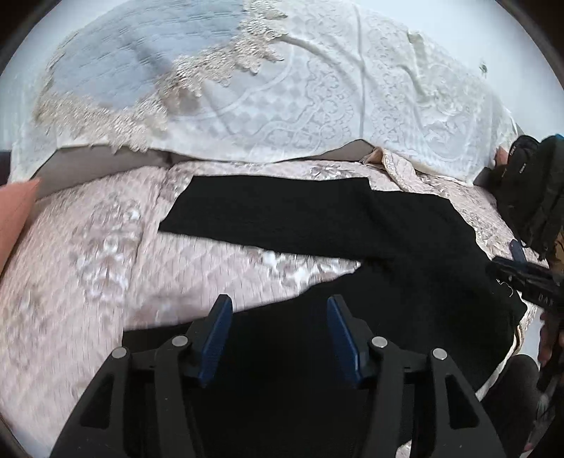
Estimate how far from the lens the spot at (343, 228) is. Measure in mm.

303 millimetres.

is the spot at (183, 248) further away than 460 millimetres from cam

No.

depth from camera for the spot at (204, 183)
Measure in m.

0.383 metres.

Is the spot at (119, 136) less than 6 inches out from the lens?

No.

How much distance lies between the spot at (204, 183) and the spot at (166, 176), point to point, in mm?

132 millimetres.

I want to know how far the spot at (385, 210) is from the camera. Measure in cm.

33.8 centimetres.

